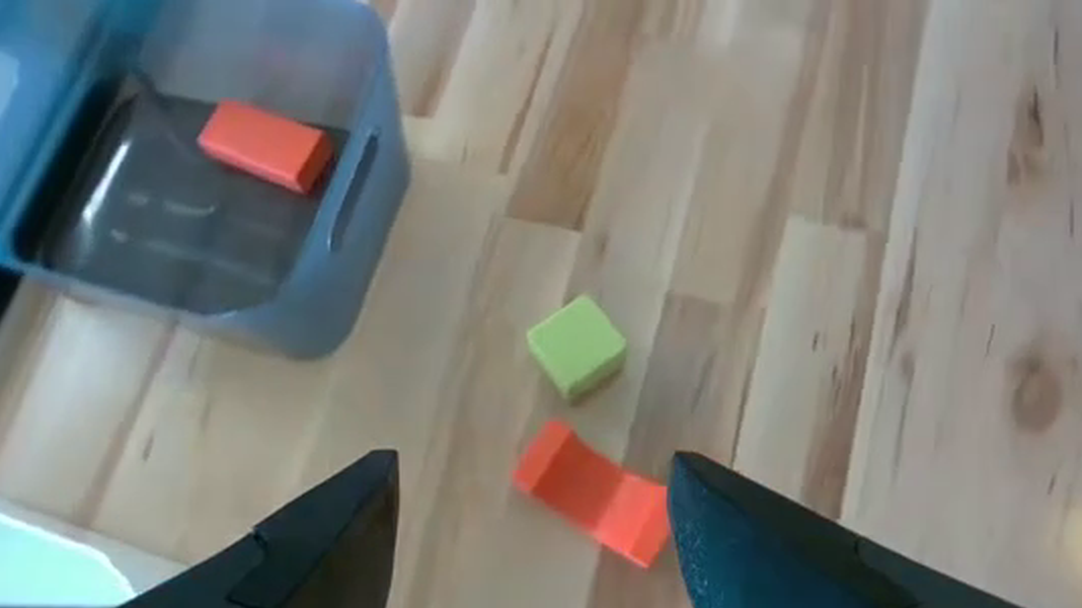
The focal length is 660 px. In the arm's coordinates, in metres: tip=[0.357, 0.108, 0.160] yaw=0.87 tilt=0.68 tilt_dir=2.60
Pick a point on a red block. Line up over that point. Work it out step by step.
Red block: pixel (592, 493)
Going straight down, the gripper lands at: (566, 546)
Offset right in the image ~ 0.011 m
Offset up in the image ~ 0.020 m
Image right, in the arm's axes = (cos(yaw), sin(yaw)) = (cos(0.87), sin(0.87)) = (0.645, 0.764)
Image up, in the arm's axes = (-sin(yaw), cos(yaw)) = (-0.764, 0.645)
Move = offset right * image right + offset up * image up = 0.011 * (0.645, 0.764) + 0.020 * (-0.764, 0.645) = (-0.008, 0.021) m
Goal = tip + move = (0.357, 0.108) + (-0.008, 0.021) = (0.349, 0.129) m
Distance to move = sqrt((-0.008)**2 + 0.021**2) = 0.022 m
Lined up before moving (within 0.02 m)? 0.022 >= 0.02, so no
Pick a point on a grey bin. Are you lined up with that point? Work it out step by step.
Grey bin: pixel (339, 284)
Going straight down, the gripper lands at: (566, 546)
Offset right in the image ~ -0.088 m
Offset up in the image ~ 0.105 m
Image right, in the arm's axes = (cos(yaw), sin(yaw)) = (cos(0.87), sin(0.87)) = (0.645, 0.764)
Image up, in the arm's axes = (-sin(yaw), cos(yaw)) = (-0.764, 0.645)
Move = offset right * image right + offset up * image up = -0.088 * (0.645, 0.764) + 0.105 * (-0.764, 0.645) = (-0.137, 0.000) m
Goal = tip + move = (0.357, 0.108) + (-0.137, 0.000) = (0.220, 0.108) m
Distance to move = sqrt((-0.137)**2 + 0.000**2) = 0.137 m
Lined up (within 0.02 m)? 0.137 >= 0.02, so no
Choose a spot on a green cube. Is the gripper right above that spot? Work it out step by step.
Green cube: pixel (576, 347)
Going straight down, the gripper lands at: (566, 546)
Offset right in the image ~ 0.008 m
Offset up in the image ~ 0.076 m
Image right, in the arm's axes = (cos(yaw), sin(yaw)) = (cos(0.87), sin(0.87)) = (0.645, 0.764)
Image up, in the arm's axes = (-sin(yaw), cos(yaw)) = (-0.764, 0.645)
Move = offset right * image right + offset up * image up = 0.008 * (0.645, 0.764) + 0.076 * (-0.764, 0.645) = (-0.053, 0.055) m
Goal = tip + move = (0.357, 0.108) + (-0.053, 0.055) = (0.304, 0.163) m
Distance to move = sqrt((-0.053)**2 + 0.055**2) = 0.076 m
Lined up (within 0.02 m)? 0.076 >= 0.02, so no
